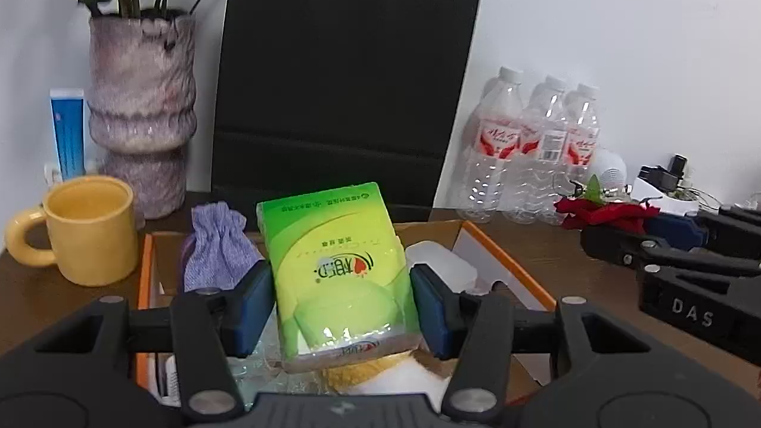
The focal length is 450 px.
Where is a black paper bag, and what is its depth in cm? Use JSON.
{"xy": [348, 83], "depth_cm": 44.9}
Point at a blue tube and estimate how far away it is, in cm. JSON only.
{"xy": [67, 135], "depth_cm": 46.2}
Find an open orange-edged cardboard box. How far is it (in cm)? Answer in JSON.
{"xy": [503, 256], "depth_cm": 41.3}
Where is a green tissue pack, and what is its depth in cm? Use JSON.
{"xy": [336, 268], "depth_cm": 14.6}
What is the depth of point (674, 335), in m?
0.407
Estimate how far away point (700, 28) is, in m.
0.599
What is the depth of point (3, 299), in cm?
32.1
